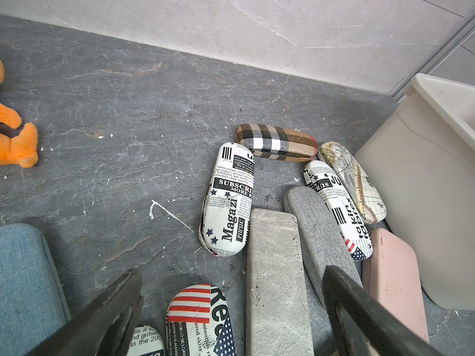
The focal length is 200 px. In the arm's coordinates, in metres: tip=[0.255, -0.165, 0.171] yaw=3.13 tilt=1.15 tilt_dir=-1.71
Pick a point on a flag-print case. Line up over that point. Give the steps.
Flag-print case: pixel (196, 308)
Spot straight below the gripper: (198, 309)
Error right in the image ~ -0.002 m
Error up in the image ~ 0.002 m
Image right, in the arm's axes = (cos(yaw), sin(yaw)) = (cos(3.13), sin(3.13)) = (-1.000, 0.012)
Image up, in the arm's axes = (-sin(yaw), cos(yaw)) = (-0.012, -1.000)
Move = error right * image right + error up * image up = -0.002 * (-1.000, 0.012) + 0.002 * (-0.012, -1.000) = (0.002, -0.002) m
Goal = tip + move = (0.255, -0.165) + (0.002, -0.002) = (0.257, -0.167) m
Distance to move = sqrt(0.002**2 + (-0.002)**2) = 0.003 m
Lined up to begin with (within 0.02 m)? 0.003 < 0.02, so yes
